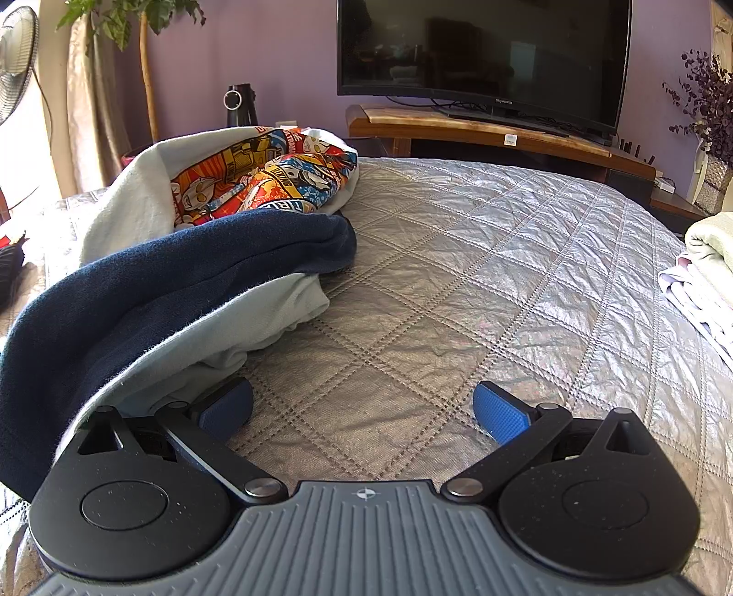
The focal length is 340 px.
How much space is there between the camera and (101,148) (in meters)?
0.805

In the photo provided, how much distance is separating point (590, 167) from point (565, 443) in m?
1.249

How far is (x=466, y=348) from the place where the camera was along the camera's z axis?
18.1cm

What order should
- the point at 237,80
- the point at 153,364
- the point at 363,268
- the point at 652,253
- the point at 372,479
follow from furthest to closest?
the point at 237,80 > the point at 652,253 > the point at 363,268 > the point at 372,479 > the point at 153,364

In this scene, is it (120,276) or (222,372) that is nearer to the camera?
(120,276)

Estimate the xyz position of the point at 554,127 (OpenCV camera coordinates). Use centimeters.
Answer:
(67.7, -64.6, 97.0)

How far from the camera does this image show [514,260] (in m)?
0.258

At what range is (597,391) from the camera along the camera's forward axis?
153mm

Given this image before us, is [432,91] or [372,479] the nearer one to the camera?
[372,479]

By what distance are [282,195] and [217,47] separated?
1297 mm

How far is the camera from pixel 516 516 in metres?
0.045

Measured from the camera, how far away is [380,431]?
0.142m

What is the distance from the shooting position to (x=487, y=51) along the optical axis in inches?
31.69

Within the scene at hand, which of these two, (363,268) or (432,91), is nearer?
(363,268)

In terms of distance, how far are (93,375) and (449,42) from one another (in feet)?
3.747

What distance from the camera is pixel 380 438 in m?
0.139

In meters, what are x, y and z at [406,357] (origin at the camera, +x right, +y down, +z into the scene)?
(0.021, 0.026, 0.176)

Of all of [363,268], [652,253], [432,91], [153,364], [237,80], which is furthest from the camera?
[237,80]

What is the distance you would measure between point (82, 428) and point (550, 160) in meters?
1.239

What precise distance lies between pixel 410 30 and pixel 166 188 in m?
0.981

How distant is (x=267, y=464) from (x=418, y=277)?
0.516 ft

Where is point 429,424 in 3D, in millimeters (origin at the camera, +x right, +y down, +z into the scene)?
(28, 52, 144)

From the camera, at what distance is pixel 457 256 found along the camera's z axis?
0.255 metres
